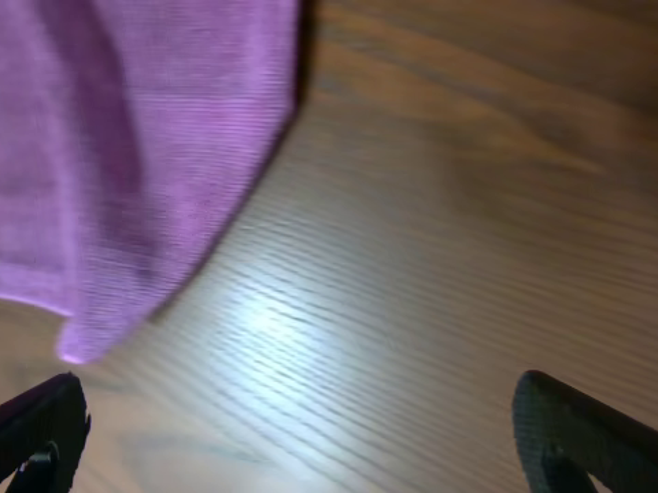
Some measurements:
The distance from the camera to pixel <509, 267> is 18 centimetres.
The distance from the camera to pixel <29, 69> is 23 centimetres.
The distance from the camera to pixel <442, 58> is 17 centimetres.
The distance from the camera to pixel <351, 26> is 18 centimetres.
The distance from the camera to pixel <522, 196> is 17 centimetres.
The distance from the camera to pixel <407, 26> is 18 centimetres.
